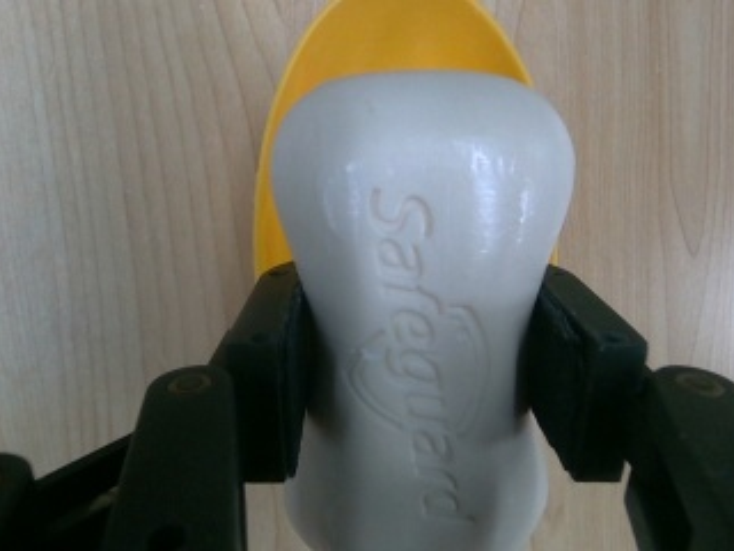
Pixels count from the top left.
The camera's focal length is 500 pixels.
Which object lies further away from the lens, the point at (x=379, y=63) or the point at (x=379, y=467)? Return JSON. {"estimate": "point at (x=379, y=63)"}
Can you tell how far the yellow-orange bowl at (x=393, y=44) is from the camera? Use cm. Return JSON. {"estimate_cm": 16.8}
When you look at this photo, can you tell me which of the two, the point at (x=370, y=357) or the point at (x=569, y=28), is positioned farther away from the camera that took it? Return JSON. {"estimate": "point at (x=569, y=28)"}
What's the camera depth reading for the point at (x=72, y=382)? Use cm. Return JSON. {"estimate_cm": 16.5}
